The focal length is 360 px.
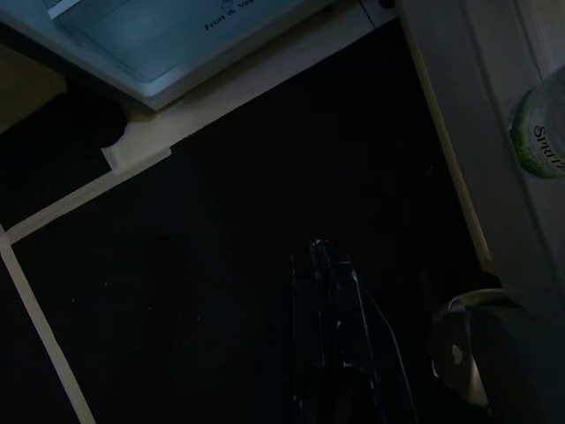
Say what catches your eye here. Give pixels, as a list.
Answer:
- green Sprite bottle (540, 132)

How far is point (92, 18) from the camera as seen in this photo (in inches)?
16.11

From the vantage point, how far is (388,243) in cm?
61.3

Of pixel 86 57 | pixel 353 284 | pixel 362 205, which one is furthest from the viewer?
pixel 362 205

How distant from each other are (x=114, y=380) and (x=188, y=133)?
47.1 cm

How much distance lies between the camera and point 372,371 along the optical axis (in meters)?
0.07

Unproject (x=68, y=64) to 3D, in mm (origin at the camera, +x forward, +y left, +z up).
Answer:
(421, 255, 172)

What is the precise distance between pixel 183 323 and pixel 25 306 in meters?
0.30

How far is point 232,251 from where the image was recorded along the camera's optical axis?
2.084 feet

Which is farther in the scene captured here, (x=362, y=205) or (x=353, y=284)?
(x=362, y=205)

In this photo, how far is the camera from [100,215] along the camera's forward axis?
25.76 inches

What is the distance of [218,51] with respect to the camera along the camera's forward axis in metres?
0.56

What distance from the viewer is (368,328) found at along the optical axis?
0.07m

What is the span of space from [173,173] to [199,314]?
0.26 meters

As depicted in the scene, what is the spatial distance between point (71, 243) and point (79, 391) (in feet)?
0.91

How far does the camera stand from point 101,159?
0.65 m

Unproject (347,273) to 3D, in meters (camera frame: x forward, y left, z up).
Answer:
(0.086, -0.015, -0.015)

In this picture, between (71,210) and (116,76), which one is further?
(71,210)
